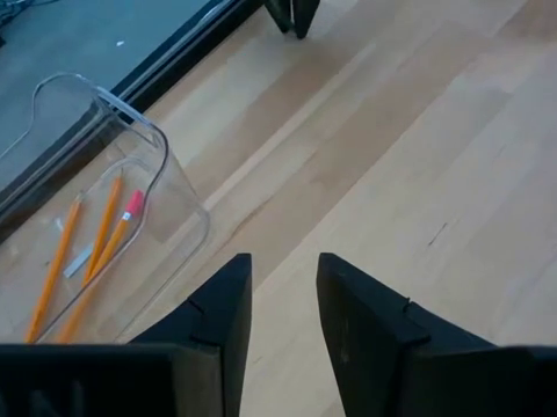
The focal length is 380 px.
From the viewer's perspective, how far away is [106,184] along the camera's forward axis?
37.7 cm

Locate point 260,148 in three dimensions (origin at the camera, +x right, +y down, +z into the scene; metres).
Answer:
(-0.018, -0.057, 0.357)

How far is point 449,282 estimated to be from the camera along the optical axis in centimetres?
27.0

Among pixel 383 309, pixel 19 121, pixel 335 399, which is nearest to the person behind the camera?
pixel 383 309

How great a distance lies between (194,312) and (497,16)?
0.421 m

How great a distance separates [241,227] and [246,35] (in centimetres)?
24.2

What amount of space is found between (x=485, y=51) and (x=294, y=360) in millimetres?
317

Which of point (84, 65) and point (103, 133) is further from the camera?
point (84, 65)

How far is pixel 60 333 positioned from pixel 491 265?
0.347 metres

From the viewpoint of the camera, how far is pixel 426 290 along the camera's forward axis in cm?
27.1

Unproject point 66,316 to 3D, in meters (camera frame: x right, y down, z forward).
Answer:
(-0.189, 0.097, 0.318)

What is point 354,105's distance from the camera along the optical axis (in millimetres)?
356

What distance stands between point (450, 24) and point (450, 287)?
260 millimetres

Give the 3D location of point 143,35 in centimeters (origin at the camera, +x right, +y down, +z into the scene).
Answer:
(-74.6, -95.5, 201.5)

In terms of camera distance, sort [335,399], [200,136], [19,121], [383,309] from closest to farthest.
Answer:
[383,309], [335,399], [200,136], [19,121]

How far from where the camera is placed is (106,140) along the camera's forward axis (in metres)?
0.401

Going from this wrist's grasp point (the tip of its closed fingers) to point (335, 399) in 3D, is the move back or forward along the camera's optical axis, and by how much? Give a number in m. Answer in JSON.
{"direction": "forward", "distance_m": 0.142}

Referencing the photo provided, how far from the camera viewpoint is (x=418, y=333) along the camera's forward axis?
0.208 ft

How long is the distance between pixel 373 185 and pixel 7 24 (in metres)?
3.072

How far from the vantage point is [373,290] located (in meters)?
0.082

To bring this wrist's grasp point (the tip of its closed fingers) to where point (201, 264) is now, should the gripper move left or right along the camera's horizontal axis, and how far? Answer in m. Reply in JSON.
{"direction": "left", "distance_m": 0.068}

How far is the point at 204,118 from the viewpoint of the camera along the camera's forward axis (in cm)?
38.9

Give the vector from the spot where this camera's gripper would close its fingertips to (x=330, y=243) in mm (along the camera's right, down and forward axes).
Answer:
(39, 8, 191)

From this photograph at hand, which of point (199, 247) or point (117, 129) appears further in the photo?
point (117, 129)

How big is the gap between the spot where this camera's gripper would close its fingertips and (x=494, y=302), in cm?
21.0

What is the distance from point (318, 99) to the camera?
36.9 cm

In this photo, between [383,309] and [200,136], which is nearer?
[383,309]
